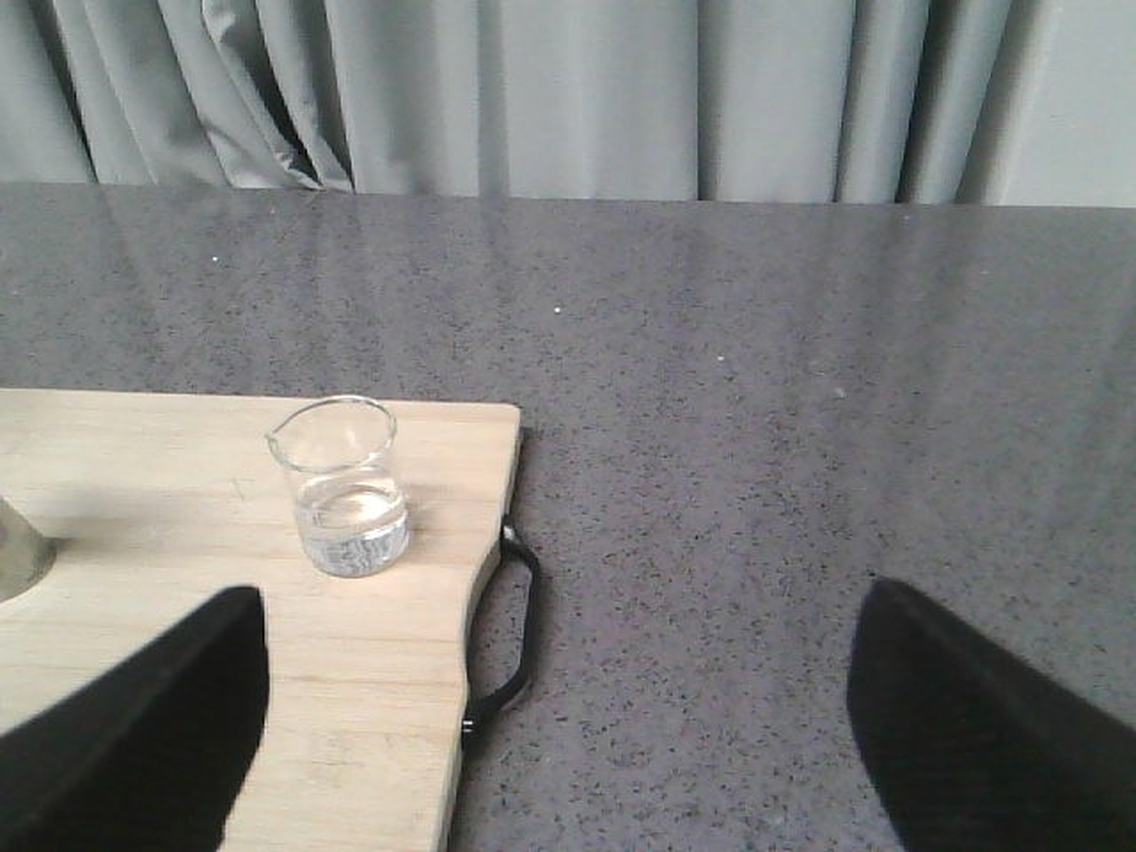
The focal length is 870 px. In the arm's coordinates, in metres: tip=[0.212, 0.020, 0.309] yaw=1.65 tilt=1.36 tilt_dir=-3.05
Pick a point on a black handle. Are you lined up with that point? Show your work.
Black handle: pixel (483, 709)
Going straight down, the gripper lands: below the image
Error right in the image ≈ -0.043 m
Error up in the image ≈ 0.122 m
Image right, in the arm's axes = (cos(yaw), sin(yaw)) = (cos(1.65), sin(1.65)) = (-0.079, 0.997)
Image up, in the arm's axes = (-sin(yaw), cos(yaw)) = (-0.997, -0.079)
Move = error right × image right + error up × image up = -0.043 × (-0.079, 0.997) + 0.122 × (-0.997, -0.079) = (-0.118, -0.053) m
Target = tip + move = (0.212, 0.020) + (-0.118, -0.053) = (0.094, -0.033) m
Distance to move = √((-0.118)² + (-0.053)²) = 0.129 m
Lined up (within 0.02 m)? 0.129 ≥ 0.02, so no
